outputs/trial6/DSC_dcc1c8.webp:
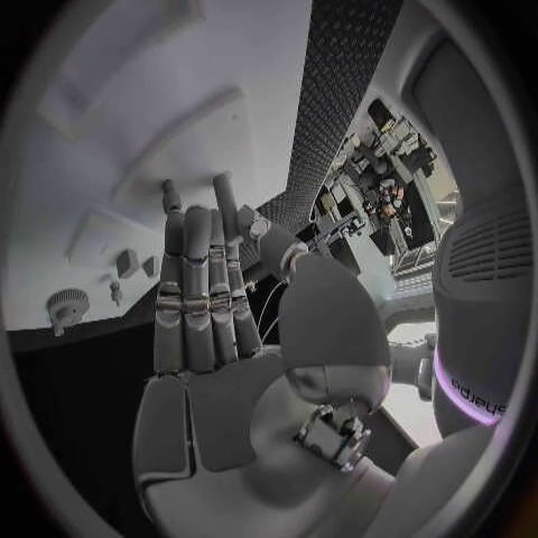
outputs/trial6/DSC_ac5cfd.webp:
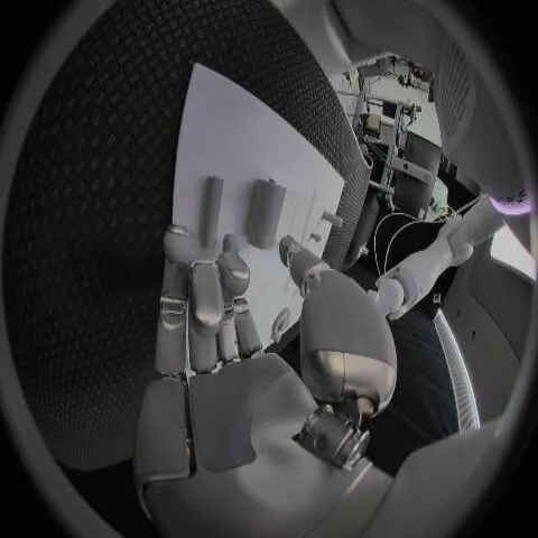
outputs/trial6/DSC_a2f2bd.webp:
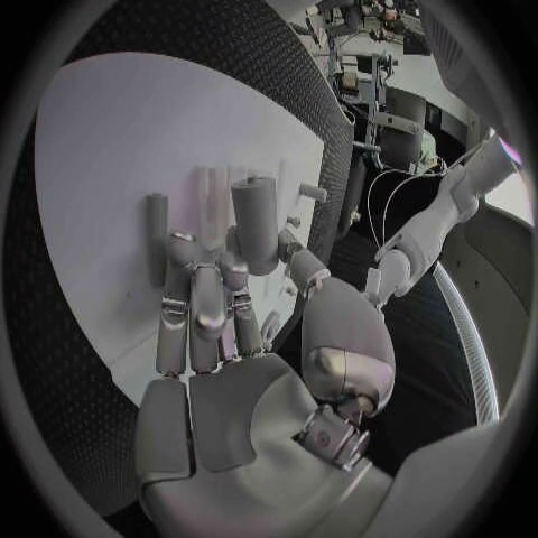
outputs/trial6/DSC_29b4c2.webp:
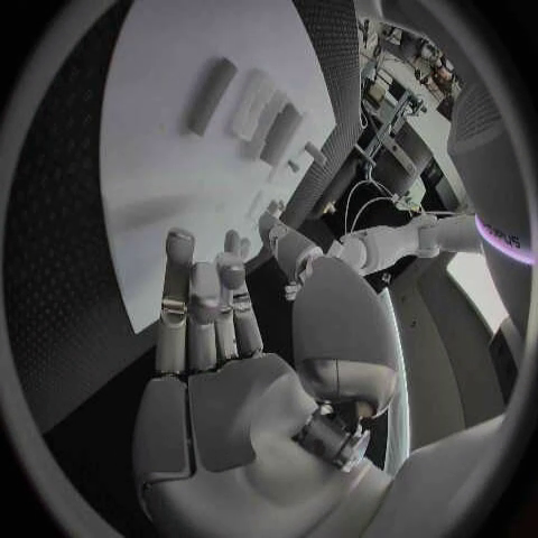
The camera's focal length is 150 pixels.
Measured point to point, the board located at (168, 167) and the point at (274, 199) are 245 mm apart.
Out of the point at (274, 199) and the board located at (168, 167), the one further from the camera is the point at (274, 199).
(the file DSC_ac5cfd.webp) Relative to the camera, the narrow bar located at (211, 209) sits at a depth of 127 mm.
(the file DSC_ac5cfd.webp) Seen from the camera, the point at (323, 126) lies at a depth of 200 mm.
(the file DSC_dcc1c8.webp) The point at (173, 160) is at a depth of 87 mm.
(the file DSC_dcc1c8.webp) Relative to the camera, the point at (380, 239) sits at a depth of 2926 mm.
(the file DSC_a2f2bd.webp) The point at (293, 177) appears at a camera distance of 208 mm.
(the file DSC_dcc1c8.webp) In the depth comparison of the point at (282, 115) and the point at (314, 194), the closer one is the point at (282, 115).
